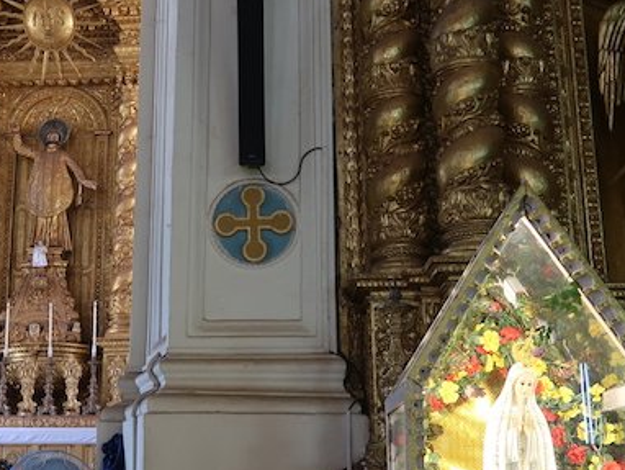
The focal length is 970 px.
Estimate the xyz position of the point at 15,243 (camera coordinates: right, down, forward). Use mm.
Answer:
(-3868, 104, 12420)

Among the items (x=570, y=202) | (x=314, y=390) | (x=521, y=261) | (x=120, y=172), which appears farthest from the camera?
(x=120, y=172)

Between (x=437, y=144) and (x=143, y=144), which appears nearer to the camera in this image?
(x=437, y=144)

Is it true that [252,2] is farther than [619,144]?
No

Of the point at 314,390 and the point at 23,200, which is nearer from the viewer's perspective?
the point at 314,390

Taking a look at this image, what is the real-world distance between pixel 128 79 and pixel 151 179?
794cm

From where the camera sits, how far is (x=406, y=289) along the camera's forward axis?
12.6 feet

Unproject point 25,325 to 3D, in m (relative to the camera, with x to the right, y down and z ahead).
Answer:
(-3.56, 1.12, 11.81)

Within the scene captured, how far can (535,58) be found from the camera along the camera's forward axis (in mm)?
4266

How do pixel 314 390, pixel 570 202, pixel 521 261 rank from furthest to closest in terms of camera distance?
pixel 570 202 > pixel 314 390 > pixel 521 261

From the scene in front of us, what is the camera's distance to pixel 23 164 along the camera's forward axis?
499 inches

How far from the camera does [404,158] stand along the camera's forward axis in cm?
404

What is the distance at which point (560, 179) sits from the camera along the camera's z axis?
4338 mm

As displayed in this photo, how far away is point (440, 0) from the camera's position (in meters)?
4.17

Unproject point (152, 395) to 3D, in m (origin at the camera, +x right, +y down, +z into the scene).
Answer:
(-0.59, 0.60, 3.57)

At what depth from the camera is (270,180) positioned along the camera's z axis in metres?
3.91

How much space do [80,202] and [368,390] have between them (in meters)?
9.38

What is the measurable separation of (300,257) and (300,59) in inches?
33.3

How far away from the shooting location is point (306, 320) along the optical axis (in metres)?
3.77

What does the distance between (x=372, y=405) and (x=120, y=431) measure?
1479mm

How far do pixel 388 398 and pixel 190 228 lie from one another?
126 centimetres

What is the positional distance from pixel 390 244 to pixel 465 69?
0.77 m

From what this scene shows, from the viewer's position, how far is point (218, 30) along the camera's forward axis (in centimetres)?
408
